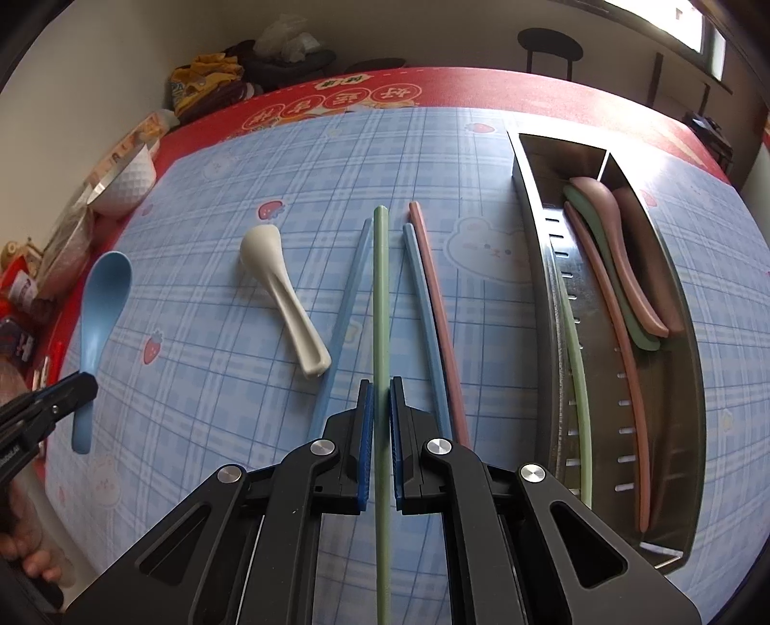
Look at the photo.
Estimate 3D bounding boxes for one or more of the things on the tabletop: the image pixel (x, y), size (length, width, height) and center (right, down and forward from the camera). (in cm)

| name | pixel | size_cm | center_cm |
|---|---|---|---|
| white spoon | [261, 253] | [12.2, 3.1, 1.9] | [-6.5, -1.0, 17.6] |

